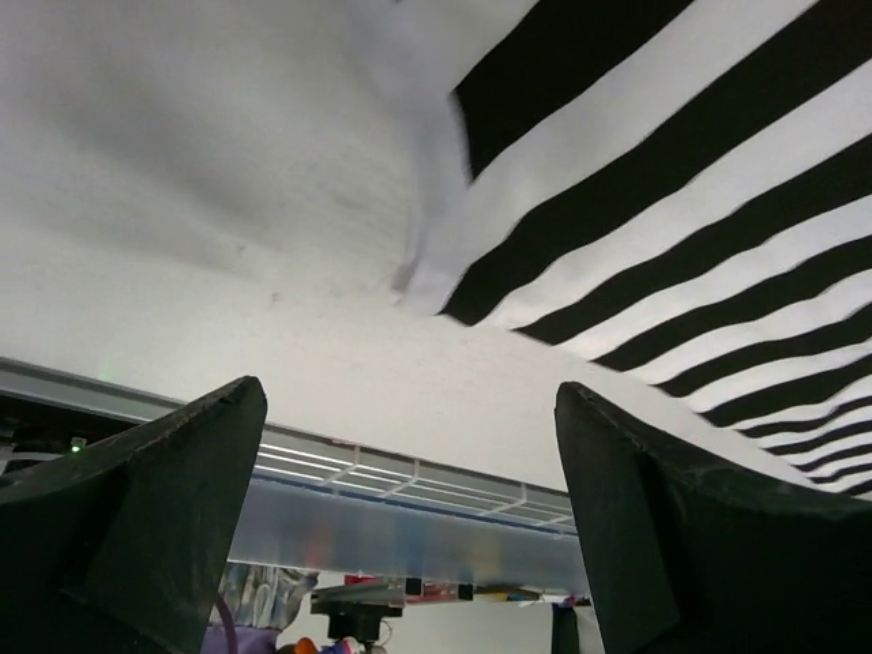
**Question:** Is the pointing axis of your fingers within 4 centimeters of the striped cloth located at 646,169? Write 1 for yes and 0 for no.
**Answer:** 0

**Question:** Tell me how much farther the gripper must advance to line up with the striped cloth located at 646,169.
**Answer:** 3.1 centimeters or so.

